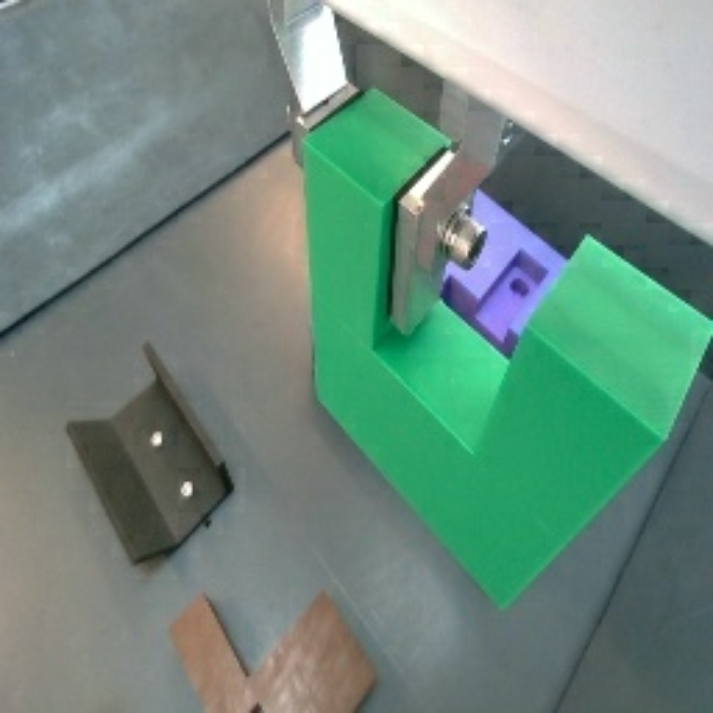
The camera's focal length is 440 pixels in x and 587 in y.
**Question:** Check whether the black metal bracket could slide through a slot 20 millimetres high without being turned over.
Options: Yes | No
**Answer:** No

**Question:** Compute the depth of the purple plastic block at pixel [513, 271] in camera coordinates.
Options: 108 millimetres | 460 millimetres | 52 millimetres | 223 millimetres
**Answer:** 460 millimetres

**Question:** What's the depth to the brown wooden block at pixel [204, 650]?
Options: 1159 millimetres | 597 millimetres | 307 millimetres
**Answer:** 307 millimetres

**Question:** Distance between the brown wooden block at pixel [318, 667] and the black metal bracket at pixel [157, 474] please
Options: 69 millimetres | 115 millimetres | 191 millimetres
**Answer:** 191 millimetres

